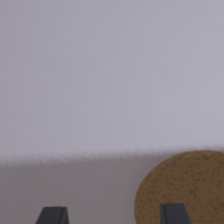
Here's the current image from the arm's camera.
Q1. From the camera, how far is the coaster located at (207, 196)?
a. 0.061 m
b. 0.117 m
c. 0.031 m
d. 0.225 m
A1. d. 0.225 m

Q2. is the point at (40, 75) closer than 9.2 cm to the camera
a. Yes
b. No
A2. b. No

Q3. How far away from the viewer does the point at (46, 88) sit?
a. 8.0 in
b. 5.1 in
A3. a. 8.0 in

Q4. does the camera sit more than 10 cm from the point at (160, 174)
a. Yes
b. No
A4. a. Yes

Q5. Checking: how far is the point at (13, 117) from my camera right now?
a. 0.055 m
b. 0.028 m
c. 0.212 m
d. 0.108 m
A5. c. 0.212 m

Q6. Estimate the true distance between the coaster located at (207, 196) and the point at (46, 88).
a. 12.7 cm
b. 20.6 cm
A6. a. 12.7 cm

